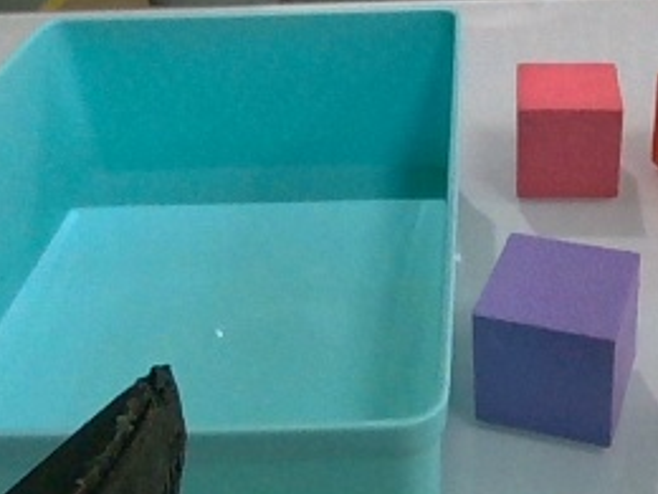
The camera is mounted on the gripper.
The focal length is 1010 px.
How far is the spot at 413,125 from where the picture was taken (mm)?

Roughly 591 mm.

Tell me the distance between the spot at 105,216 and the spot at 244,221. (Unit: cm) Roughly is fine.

Roughly 8 cm.

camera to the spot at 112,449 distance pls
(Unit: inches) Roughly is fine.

Roughly 4 in.

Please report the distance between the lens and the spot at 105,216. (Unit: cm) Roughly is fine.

Roughly 61 cm.

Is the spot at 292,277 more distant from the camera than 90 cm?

No.

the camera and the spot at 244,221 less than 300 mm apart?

No.

